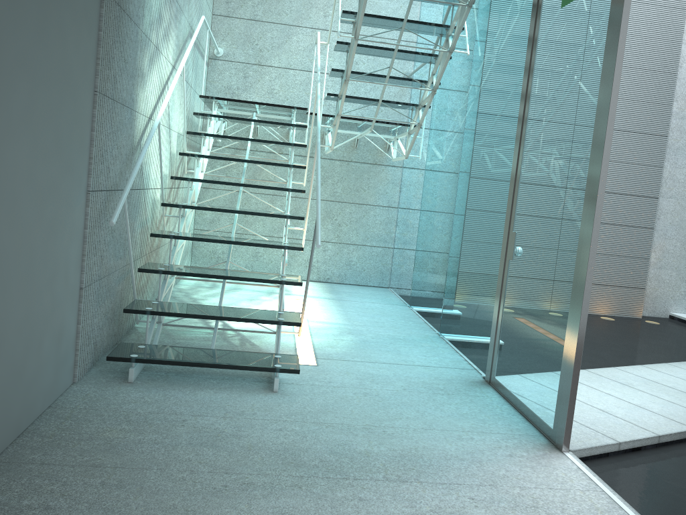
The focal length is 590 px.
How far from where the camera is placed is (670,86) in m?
5.92

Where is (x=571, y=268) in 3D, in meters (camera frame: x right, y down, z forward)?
(0.92, 0.13, 2.38)

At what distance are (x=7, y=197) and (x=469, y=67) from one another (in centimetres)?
310

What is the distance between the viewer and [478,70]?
3.80 meters

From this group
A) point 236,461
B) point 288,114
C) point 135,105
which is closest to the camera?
point 236,461

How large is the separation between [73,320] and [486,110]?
2540 mm

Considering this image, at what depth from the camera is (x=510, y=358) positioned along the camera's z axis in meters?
2.89

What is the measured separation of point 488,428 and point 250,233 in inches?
146

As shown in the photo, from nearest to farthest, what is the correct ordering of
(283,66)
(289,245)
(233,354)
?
(233,354), (289,245), (283,66)

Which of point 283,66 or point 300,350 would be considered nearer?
point 300,350

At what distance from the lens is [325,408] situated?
2505 mm

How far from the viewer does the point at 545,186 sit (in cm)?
269

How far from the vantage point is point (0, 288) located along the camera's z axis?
5.68ft

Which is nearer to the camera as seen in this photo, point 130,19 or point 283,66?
point 130,19

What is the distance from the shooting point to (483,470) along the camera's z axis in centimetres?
208

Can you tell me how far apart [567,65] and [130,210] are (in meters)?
2.26

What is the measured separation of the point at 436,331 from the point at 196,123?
2.77m

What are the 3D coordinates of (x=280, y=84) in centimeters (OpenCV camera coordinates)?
(-60, -145, 567)

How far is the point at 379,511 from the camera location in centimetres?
174

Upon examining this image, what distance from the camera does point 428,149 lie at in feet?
16.1

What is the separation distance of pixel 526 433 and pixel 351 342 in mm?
1384

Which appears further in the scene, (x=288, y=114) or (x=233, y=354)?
(x=288, y=114)

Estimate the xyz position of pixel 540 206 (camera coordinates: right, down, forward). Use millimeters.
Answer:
(905, -137, 2713)
